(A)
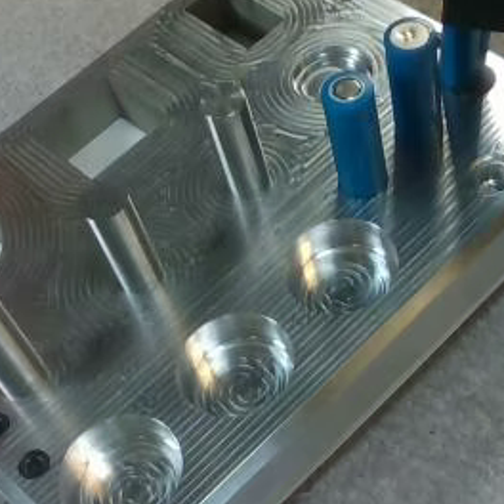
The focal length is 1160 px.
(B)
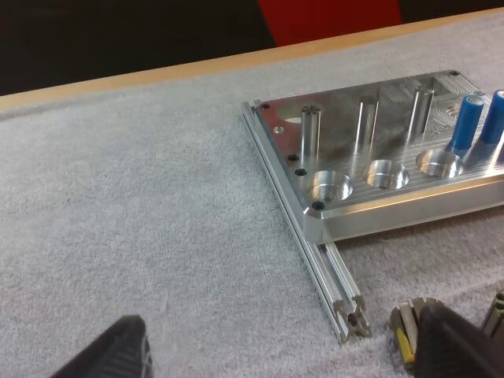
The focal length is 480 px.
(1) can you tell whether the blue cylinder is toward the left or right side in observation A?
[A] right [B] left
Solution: A
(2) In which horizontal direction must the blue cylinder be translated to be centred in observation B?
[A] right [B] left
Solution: B
